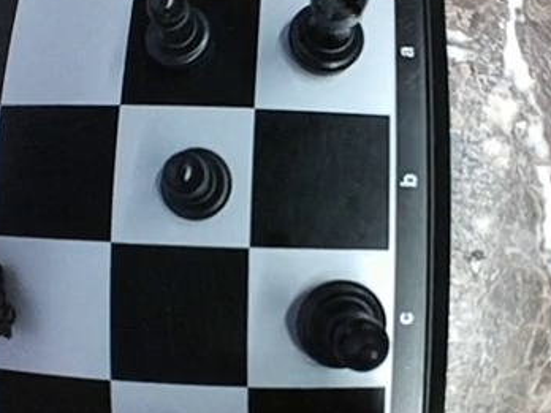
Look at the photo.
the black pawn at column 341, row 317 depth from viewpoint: 0.111 m
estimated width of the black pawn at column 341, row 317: 0.019 m
